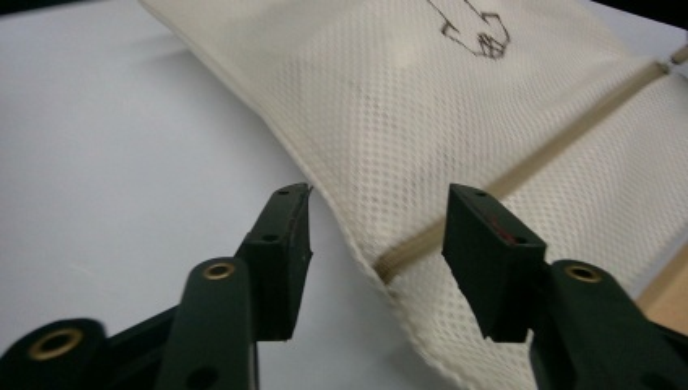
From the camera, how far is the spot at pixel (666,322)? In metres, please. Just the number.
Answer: 0.158
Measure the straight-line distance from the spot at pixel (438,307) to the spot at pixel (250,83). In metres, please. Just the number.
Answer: 0.151
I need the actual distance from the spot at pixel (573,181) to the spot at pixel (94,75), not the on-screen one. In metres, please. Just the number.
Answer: 0.342
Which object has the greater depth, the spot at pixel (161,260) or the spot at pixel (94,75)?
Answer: spot at pixel (94,75)
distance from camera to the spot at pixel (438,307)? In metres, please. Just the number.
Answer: 0.132
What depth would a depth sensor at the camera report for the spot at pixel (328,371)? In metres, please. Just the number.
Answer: 0.140
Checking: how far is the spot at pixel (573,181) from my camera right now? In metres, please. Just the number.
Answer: 0.188
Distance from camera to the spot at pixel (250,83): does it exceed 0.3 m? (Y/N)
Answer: N
